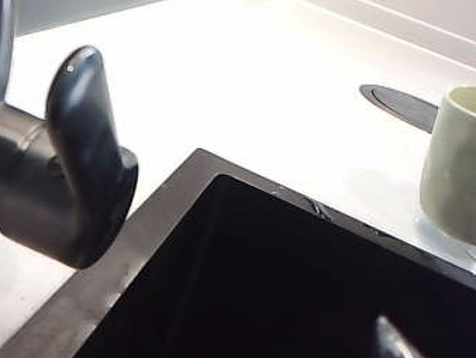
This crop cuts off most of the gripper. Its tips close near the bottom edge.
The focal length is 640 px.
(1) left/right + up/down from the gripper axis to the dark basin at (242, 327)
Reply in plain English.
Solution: Move the gripper 4.0 cm to the right and 29.3 cm down.
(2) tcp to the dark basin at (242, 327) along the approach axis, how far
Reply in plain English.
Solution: Still 25.6 cm.
